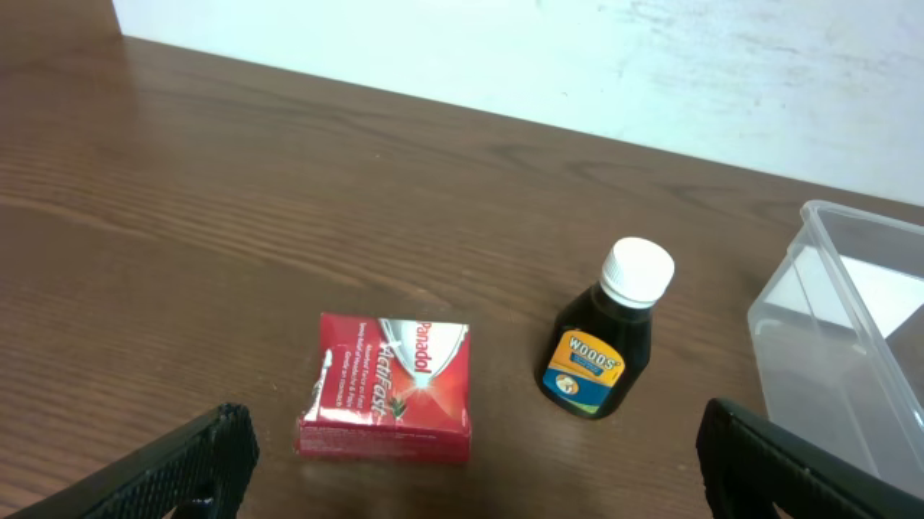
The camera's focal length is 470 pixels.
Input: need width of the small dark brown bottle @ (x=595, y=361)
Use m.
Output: 0.047 metres
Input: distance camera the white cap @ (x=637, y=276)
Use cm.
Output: 21.5 centimetres
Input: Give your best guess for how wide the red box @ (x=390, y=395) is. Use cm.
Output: 7.8 centimetres
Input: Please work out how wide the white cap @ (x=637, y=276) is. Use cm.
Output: 3.0 centimetres
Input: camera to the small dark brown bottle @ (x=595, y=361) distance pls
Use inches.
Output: 9.7 inches
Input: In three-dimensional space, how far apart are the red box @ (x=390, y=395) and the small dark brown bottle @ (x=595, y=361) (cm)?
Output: 10.8 centimetres
